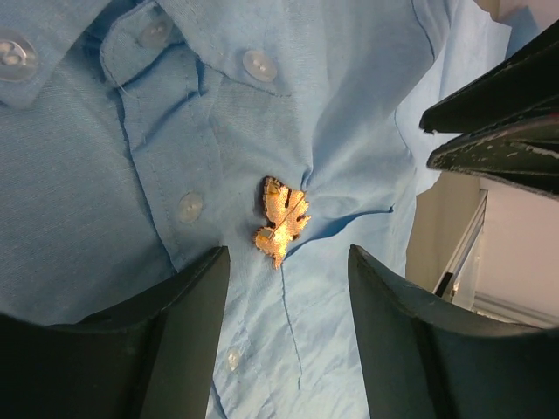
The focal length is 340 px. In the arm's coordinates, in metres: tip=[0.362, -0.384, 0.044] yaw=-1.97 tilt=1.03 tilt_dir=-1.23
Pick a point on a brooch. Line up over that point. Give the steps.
Brooch: pixel (281, 221)
Going straight down, the gripper lands at: (255, 244)
Gap right in the picture ~ 0.016 m
Gap up in the picture ~ 0.008 m
Picture right, in the arm's axes = (cos(yaw), sin(yaw)) = (cos(-1.97), sin(-1.97)) = (-0.389, -0.921)
Picture up, in the arm's axes = (-sin(yaw), cos(yaw)) = (0.921, -0.389)
Move = gap right * picture right + gap up * picture up = 0.016 * (-0.389, -0.921) + 0.008 * (0.921, -0.389) = (0.001, -0.018) m
Target = tip + move = (0.362, -0.384) + (0.001, -0.018) = (0.363, -0.402) m
Length of the move = sqrt(0.001**2 + (-0.018)**2) = 0.018 m
Lined up already (within 0.02 m)? 0.018 < 0.02, so yes
